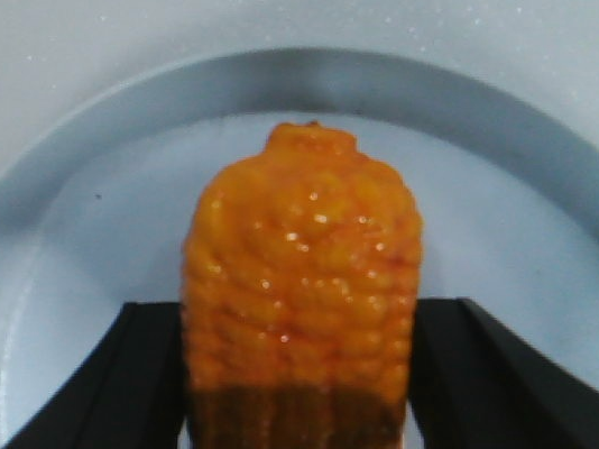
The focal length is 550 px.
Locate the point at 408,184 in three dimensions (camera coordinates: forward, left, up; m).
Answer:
(0.129, -0.025, 0.009)

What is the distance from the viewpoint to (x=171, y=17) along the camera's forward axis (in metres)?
0.128

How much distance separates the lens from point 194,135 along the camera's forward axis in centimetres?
12.9

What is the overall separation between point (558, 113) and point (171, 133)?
0.290 feet

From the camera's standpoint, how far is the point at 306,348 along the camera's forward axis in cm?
9.1

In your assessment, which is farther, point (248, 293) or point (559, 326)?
point (559, 326)

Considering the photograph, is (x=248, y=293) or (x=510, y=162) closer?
(x=248, y=293)

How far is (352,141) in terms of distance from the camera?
0.325ft

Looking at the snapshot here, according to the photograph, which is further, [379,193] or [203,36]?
[203,36]

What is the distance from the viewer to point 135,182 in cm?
13.1

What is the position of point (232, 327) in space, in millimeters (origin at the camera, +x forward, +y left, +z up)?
(91, 11, -17)

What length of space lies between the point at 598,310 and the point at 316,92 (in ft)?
0.266

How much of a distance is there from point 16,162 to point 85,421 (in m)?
0.069

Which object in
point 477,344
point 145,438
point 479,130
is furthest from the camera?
point 479,130

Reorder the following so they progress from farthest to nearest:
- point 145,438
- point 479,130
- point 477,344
point 479,130, point 477,344, point 145,438

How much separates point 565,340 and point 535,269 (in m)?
0.018

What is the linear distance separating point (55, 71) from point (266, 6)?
0.176ft

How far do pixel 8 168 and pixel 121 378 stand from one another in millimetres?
63

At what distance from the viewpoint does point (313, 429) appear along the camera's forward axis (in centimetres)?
9.4

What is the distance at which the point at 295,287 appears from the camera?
0.089 meters

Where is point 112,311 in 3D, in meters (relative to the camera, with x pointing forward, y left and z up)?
(0.136, 0.046, -0.021)

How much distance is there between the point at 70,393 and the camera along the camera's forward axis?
85 mm

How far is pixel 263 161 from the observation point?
3.75 inches
